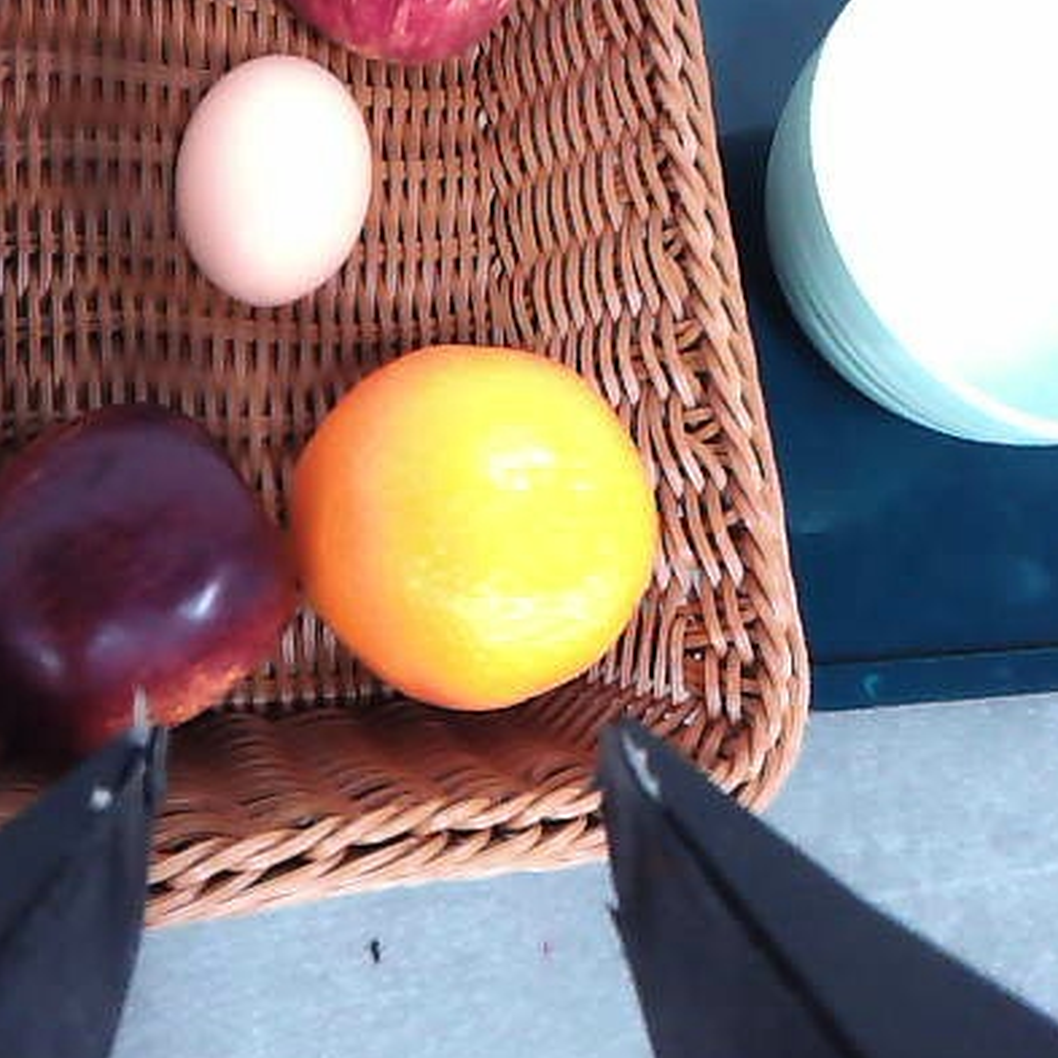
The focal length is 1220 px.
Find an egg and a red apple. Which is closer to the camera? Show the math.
Egg: pixel (273, 165), depth ≈ 26.5 cm
Red apple: pixel (119, 569), depth ≈ 21.4 cm
Compare the depths: 21.4 < 26.5
Closer: red apple
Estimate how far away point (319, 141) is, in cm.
27.0
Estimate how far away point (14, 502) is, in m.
0.217
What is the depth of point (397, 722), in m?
0.277
